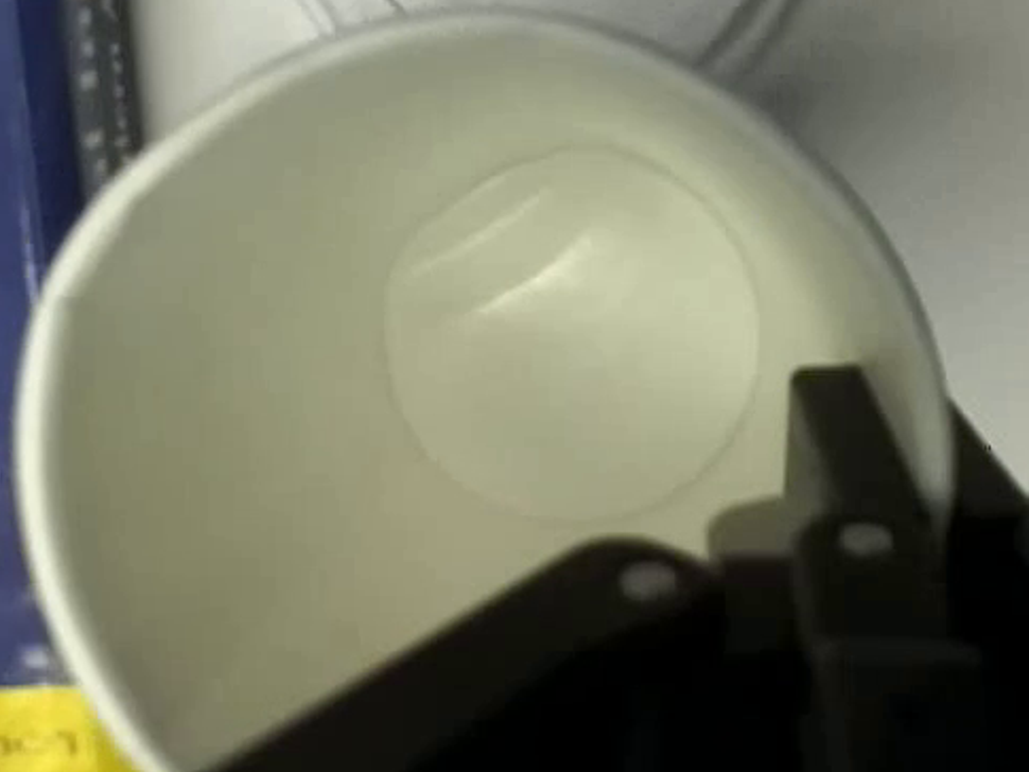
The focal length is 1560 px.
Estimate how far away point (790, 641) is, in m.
0.12
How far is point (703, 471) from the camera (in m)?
0.22
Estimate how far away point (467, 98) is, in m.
0.18
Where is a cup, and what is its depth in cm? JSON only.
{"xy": [446, 297], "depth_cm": 21.7}
